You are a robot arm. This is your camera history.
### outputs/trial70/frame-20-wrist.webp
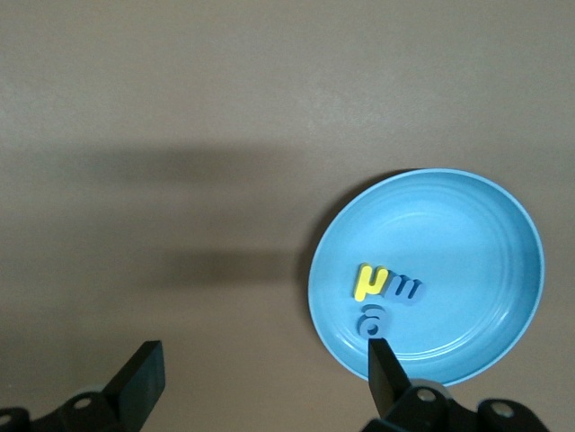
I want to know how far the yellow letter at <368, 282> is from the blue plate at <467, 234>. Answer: Estimated: 0.094 metres.
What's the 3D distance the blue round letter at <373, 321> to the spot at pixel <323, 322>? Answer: roughly 0.047 metres
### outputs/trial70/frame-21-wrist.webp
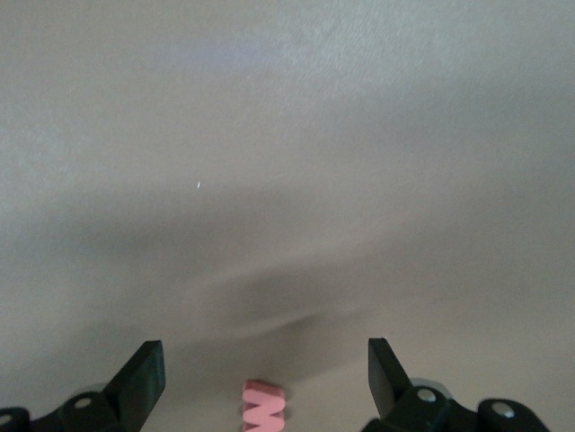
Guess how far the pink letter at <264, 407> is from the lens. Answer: That's 0.195 metres.
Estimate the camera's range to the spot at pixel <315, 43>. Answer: Roughly 0.164 metres from the viewpoint.
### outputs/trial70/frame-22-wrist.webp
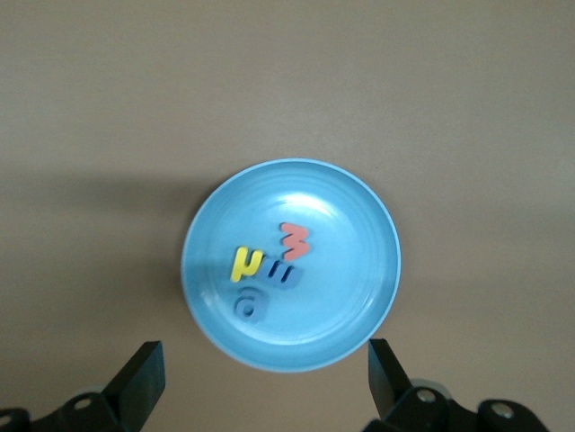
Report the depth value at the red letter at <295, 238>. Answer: The red letter at <295, 238> sits about 0.326 metres away.
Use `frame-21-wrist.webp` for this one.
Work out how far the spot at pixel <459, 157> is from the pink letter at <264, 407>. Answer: About 0.174 metres.
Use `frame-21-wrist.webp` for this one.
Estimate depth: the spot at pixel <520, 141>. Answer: Somewhere near 0.186 metres.
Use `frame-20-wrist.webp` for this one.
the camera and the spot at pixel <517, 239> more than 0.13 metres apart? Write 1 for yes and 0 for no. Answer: 1
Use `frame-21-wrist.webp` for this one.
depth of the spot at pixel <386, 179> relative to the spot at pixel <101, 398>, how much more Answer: Approximately 0.076 metres.
